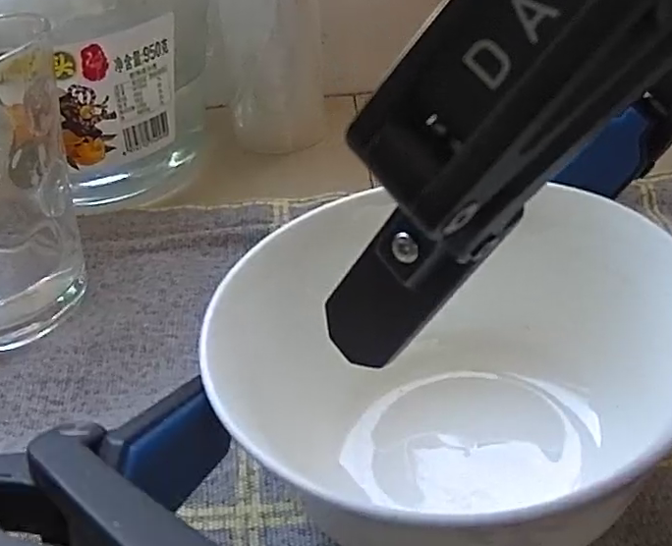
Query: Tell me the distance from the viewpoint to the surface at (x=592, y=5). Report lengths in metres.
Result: roughly 0.075m
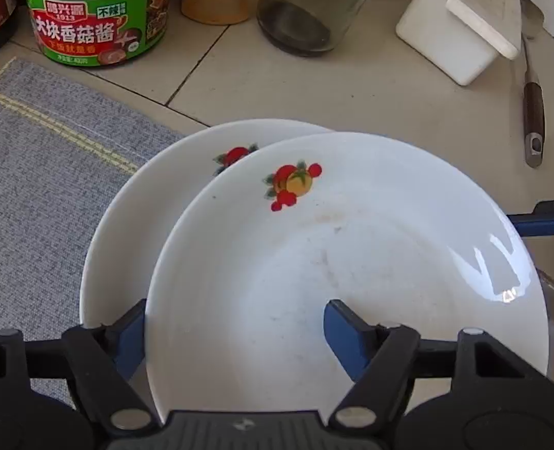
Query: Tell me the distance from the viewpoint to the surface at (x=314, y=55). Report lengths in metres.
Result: roughly 0.266m
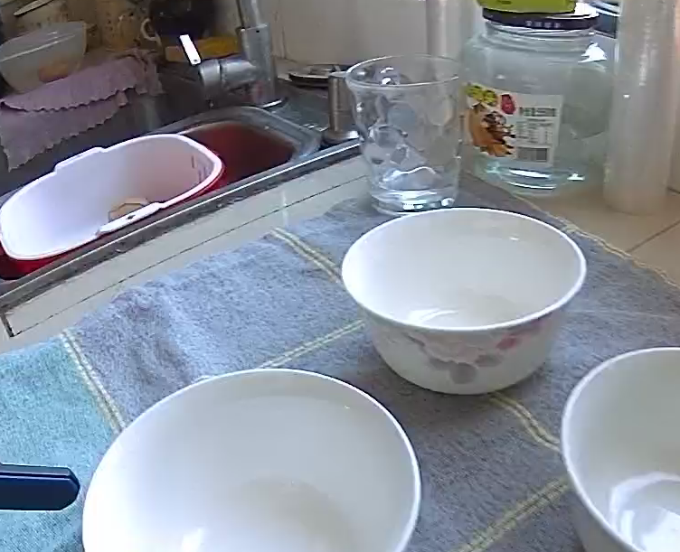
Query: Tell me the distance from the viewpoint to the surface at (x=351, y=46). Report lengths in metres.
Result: roughly 0.773m
